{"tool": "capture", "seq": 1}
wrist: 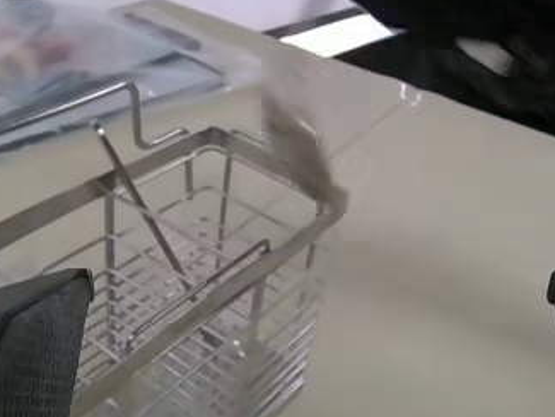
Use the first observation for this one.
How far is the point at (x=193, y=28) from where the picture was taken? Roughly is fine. around 864mm
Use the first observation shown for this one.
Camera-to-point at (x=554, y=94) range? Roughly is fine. around 222mm
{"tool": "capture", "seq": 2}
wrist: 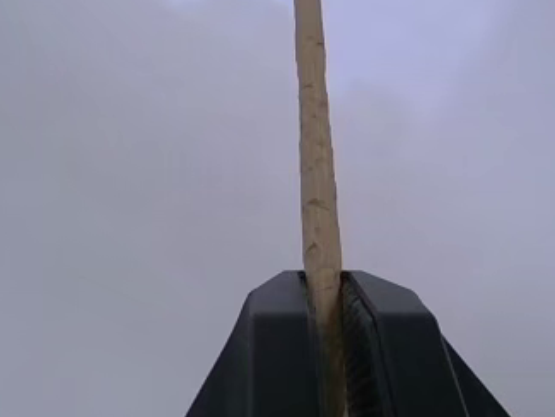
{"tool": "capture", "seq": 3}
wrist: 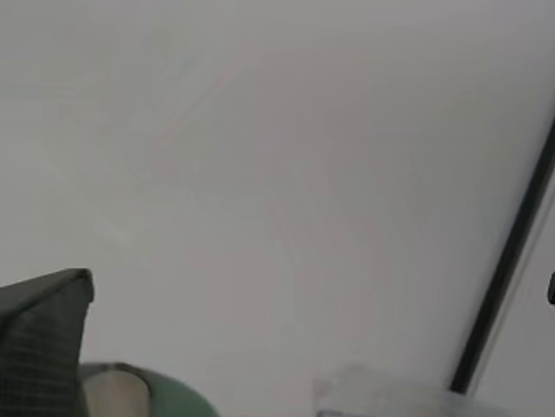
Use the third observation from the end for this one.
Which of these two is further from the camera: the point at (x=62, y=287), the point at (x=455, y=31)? the point at (x=455, y=31)
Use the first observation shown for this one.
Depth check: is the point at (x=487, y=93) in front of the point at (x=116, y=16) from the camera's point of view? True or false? true
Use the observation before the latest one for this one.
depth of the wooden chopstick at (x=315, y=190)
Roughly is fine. around 108mm
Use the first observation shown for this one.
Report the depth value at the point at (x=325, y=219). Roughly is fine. around 294mm
